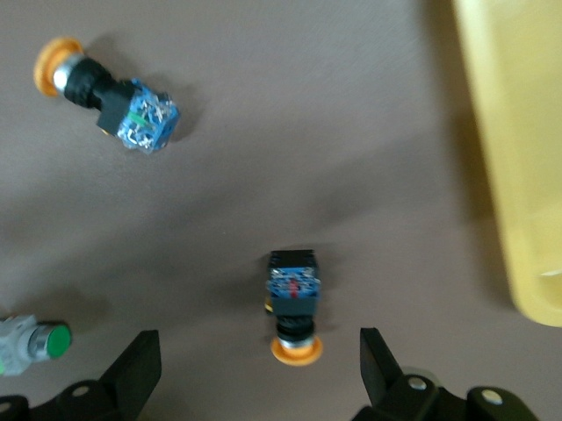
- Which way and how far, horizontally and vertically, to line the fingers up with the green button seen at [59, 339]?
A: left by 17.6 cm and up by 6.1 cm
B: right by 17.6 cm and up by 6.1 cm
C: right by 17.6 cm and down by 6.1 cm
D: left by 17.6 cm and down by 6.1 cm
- D: left by 17.6 cm and down by 6.1 cm
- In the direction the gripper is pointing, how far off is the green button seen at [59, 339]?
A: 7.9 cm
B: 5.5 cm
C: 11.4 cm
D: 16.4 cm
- C: 11.4 cm
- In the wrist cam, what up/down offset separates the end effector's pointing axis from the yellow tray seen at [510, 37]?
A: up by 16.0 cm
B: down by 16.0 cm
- A: up by 16.0 cm
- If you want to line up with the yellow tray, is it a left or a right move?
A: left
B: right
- B: right
